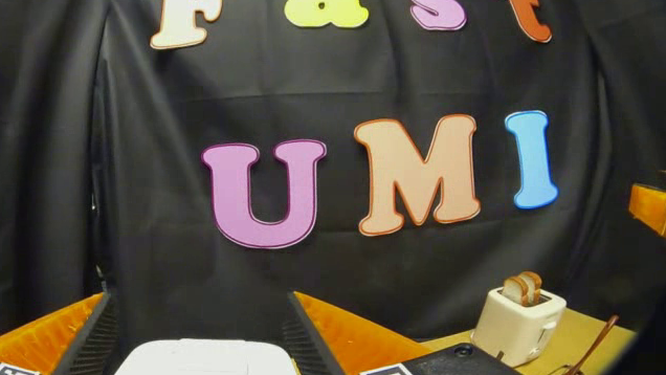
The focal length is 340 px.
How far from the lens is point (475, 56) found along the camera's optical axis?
0.864 metres

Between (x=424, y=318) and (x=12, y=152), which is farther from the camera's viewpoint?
(x=424, y=318)

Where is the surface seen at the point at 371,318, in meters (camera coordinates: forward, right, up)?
(0.843, 0.131, -0.393)

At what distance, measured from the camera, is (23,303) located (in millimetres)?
422

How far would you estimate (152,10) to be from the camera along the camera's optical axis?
76.4cm

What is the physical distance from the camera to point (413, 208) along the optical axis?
827 mm

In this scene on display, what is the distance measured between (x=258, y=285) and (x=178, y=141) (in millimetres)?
470

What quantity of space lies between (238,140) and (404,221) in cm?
48.0

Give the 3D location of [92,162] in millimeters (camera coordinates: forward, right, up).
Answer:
(669, -588, 59)

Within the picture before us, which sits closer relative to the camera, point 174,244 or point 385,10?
point 174,244

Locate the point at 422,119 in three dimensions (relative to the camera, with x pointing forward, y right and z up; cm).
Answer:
(83.3, 24.1, 18.3)

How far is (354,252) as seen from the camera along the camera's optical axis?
2.706ft

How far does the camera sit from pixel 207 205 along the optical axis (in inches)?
31.10

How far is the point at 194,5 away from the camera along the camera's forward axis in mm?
782

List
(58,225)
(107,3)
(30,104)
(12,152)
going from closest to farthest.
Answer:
(12,152)
(30,104)
(58,225)
(107,3)

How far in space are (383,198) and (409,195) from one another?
71 mm

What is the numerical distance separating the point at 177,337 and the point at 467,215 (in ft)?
2.822

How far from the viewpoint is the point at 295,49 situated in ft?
2.640

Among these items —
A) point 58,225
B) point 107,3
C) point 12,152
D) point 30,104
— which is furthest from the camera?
point 107,3

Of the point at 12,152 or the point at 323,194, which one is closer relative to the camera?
the point at 12,152

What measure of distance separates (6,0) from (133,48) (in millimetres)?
433

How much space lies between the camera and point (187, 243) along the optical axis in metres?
0.767

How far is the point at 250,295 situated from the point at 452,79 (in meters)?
0.836
